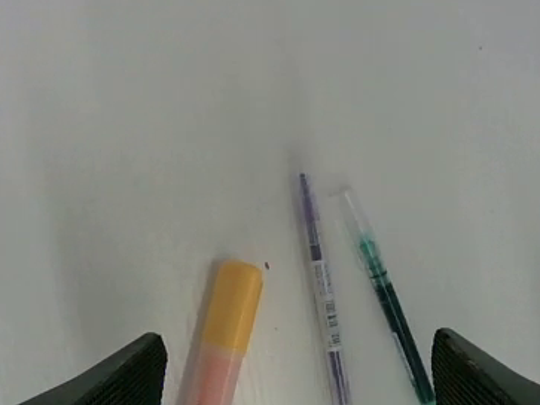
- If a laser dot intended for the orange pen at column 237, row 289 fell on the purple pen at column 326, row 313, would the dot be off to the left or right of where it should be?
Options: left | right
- right
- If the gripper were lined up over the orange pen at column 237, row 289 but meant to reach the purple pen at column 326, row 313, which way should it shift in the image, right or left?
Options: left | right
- right
